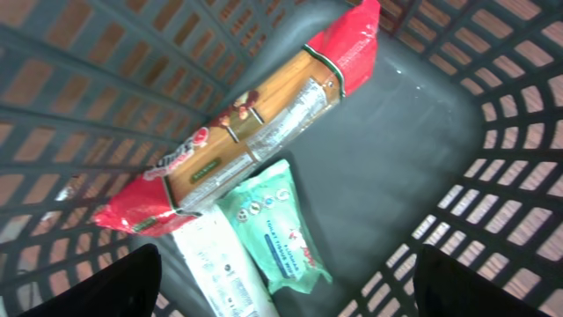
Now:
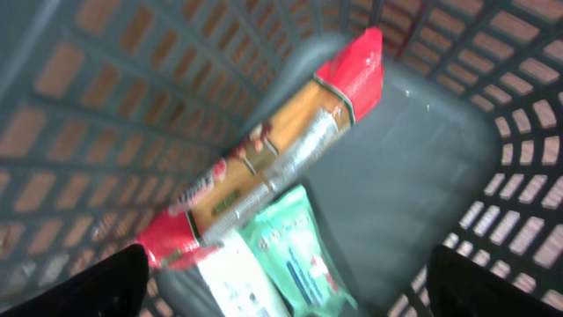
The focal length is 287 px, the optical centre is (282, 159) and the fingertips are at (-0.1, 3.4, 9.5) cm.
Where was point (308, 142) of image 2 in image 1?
[295, 114]
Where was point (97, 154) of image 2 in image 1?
[64, 104]
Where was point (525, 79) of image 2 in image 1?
[518, 63]
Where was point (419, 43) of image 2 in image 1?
[416, 19]
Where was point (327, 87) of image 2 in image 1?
[319, 58]
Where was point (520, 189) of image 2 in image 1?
[500, 174]
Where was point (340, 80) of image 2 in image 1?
[333, 51]
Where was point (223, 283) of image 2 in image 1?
[199, 252]
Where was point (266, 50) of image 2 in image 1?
[257, 12]
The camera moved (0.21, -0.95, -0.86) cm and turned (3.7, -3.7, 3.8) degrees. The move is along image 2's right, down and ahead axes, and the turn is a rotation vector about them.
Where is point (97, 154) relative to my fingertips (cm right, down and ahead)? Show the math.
Same point in image 1: (64, 104)
Lens distortion: small
Without the rotation = (64, 104) rotated by (-3.7, 3.7, -3.8) degrees = (91, 138)
Shift in y = 138 − 154 = -16 px
Pixels from centre = 138 − 159 = -21 px
Depth = (focal length × move down − pixels from centre × move ahead) / shift = (287 × (-0.95) − (-21) × (-0.86)) / (-16) = (-272.65 − 18.06) / (-16) = -290.71 / (-16) = 18.2 cm
Right of the camera ≈ -11.9 cm
Down from the camera ≈ -0.3 cm
Offset = (right, down, depth) − fingertips = (-11.9, -0.3, 18.2) − (-0.1, 3.4, 9.5) = (-11.8, -3.7, 8.7) cm
Between the fingers? no
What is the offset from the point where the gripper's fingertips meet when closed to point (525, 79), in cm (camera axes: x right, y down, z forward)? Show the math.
Same point in image 1: (518, 63)
Lens distortion: small
Without the rotation = (518, 63) rotated by (-3.7, 3.7, -3.8) degrees = (538, 62)
Shift in y = 62 − 79 = -17 px
Pixels from centre = 62 − 159 = -97 px
Depth = (focal length × move down − pixels from centre × move ahead) / shift = (287 × (-0.95) − (-97) × (-0.86)) / (-17) = (-272.65 − 83.42) / (-17) = -356.07 / (-17) = 20.9 cm
Right of the camera ≈ 18.0 cm
Down from the camera ≈ -5.9 cm
Offset = (right, down, depth) − fingertips = (18.0, -5.9, 20.9) − (-0.1, 3.4, 9.5) = (18.1, -9.3, 11.4) cm
Between the fingers? no
